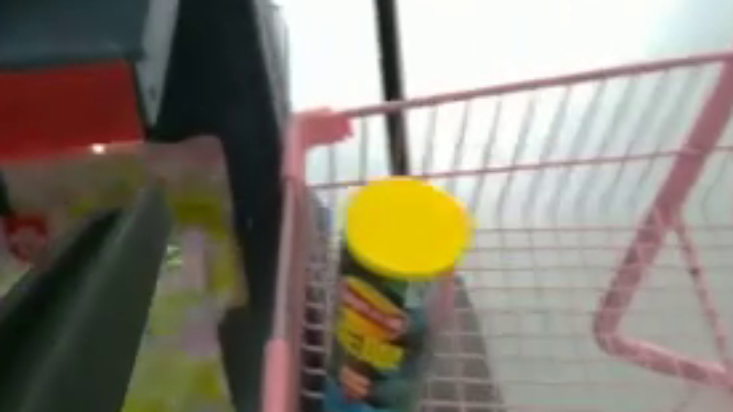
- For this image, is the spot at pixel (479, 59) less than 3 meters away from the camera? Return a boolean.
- true
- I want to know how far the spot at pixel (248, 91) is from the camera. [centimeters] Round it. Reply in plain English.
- Along the camera's viewing axis, the spot at pixel (248, 91) is 67 centimeters out.
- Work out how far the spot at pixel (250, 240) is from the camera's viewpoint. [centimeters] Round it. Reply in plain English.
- The estimated depth of the spot at pixel (250, 240) from the camera is 78 centimeters.
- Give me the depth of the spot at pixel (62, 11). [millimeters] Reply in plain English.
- The distance from the camera to the spot at pixel (62, 11) is 415 millimeters.
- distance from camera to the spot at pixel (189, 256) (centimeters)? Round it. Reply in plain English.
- The range from the camera to the spot at pixel (189, 256) is 64 centimeters.
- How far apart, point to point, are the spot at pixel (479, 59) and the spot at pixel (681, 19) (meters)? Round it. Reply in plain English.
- Straight-line distance, the spot at pixel (479, 59) to the spot at pixel (681, 19): 0.53 meters.
